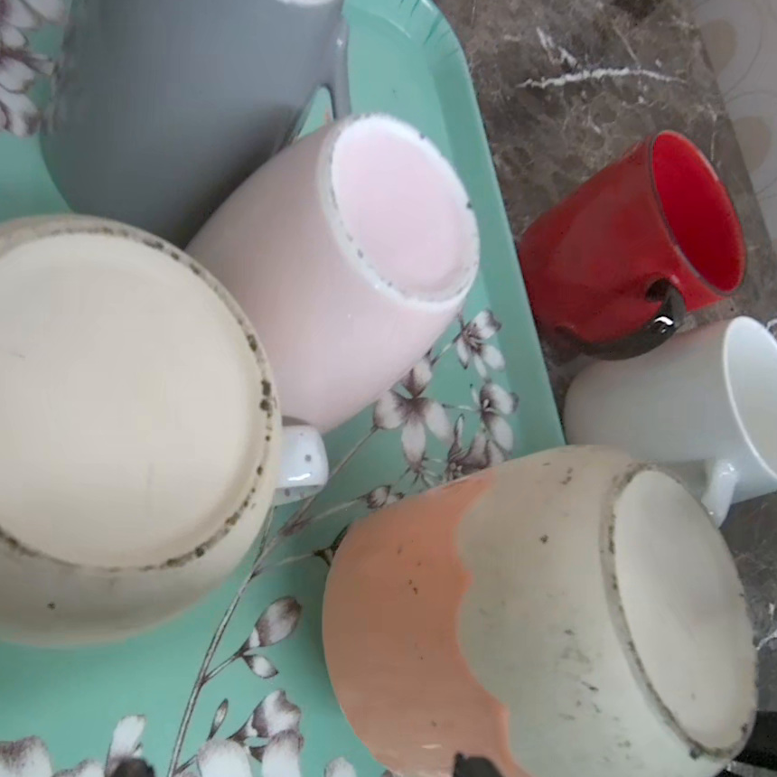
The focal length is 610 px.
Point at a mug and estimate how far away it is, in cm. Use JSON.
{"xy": [524, 622], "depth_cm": 14.5}
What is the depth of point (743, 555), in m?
0.424
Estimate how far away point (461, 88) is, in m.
0.348
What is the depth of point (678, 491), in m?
0.163
